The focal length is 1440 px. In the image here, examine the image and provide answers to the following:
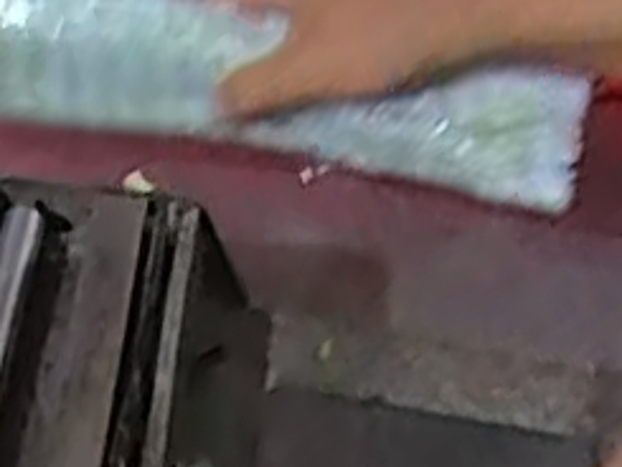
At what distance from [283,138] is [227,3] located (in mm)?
64

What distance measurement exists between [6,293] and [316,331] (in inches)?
5.20

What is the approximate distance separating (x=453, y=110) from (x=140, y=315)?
191 millimetres

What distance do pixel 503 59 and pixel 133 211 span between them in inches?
7.16

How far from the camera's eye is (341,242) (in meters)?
0.760

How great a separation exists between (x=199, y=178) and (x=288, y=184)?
0.047 metres

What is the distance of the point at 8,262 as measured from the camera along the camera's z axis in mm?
515

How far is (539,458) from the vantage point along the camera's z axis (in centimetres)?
55.3

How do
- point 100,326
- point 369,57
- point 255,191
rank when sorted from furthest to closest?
point 255,191
point 369,57
point 100,326

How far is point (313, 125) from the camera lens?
63.8cm

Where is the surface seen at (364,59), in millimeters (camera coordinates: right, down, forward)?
(22, -73, 619)

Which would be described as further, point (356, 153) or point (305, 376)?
point (356, 153)

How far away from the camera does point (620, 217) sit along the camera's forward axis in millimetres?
759

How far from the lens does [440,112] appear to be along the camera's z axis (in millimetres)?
623

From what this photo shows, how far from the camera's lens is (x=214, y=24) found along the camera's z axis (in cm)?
62.3

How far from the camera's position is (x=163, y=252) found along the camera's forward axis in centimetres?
51.4

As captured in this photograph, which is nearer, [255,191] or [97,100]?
[97,100]

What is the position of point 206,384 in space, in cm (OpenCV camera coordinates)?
(-3.8, 5.6, 53.2)

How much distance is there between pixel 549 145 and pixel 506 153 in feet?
0.060

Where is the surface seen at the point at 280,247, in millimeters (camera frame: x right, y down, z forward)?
(-16, 7, 753)

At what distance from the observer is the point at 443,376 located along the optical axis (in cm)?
57.7

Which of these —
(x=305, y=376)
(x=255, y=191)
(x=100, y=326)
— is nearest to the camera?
(x=100, y=326)
